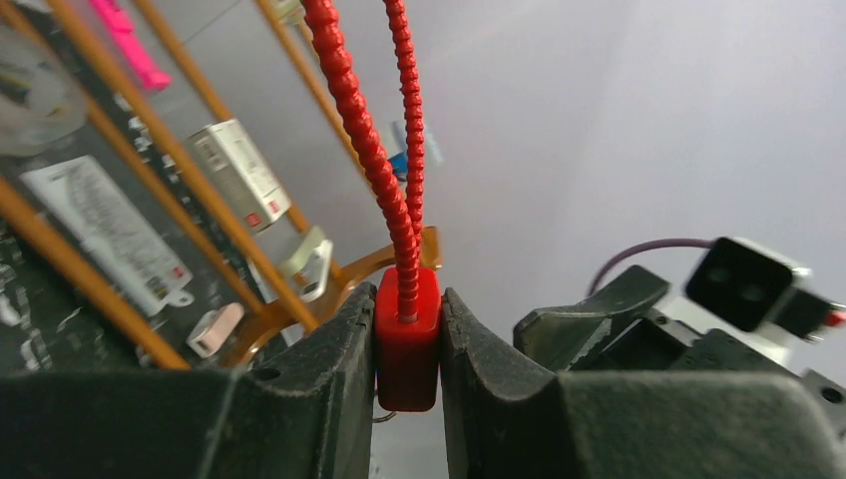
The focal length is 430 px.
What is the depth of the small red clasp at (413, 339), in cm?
11.1
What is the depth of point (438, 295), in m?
0.126
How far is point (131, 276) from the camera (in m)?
0.450
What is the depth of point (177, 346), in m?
0.469
